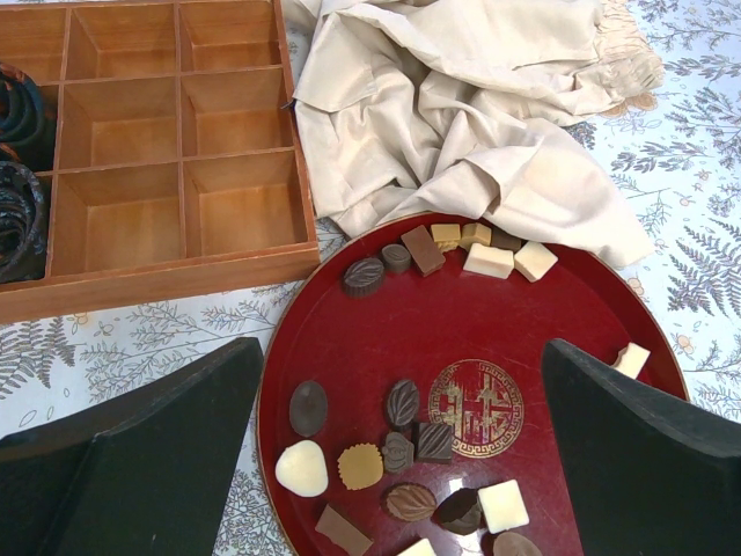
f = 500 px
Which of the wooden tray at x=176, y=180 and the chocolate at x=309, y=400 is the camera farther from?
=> It's the wooden tray.
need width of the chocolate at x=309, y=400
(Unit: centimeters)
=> I'd say 2.4 centimeters.
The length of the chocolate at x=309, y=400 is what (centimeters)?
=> I make the chocolate at x=309, y=400 about 3.6 centimeters.
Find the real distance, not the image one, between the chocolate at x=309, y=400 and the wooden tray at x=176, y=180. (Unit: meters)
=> They're about 0.198 meters apart.
